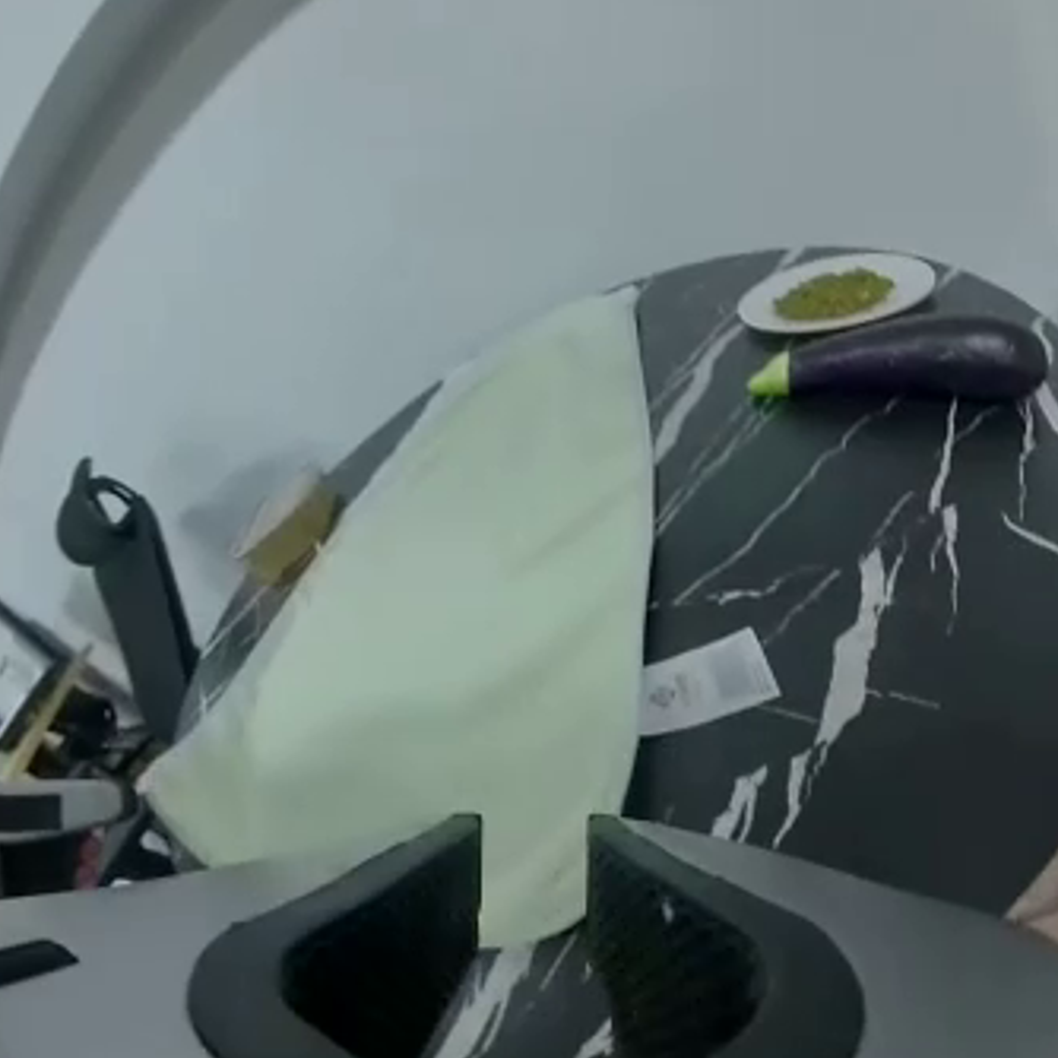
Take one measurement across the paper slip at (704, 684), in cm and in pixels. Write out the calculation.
Physical size ≈ 5.1 cm
Edges: (642, 709), (766, 661)
Size in the image = √((766 − 642)² + (709 − 661)²) = 133 px
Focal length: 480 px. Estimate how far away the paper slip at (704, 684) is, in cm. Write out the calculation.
Depth = focal length × physical size / size in the image = 480 × 5.1 / 133 = 18.4 cm
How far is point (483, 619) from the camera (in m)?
0.26
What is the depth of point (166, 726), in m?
0.85
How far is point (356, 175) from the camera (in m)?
0.56
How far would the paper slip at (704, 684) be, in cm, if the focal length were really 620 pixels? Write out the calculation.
Depth = focal length × physical size / size in the image = 620 × 5.1 / 133 = 23.8 cm
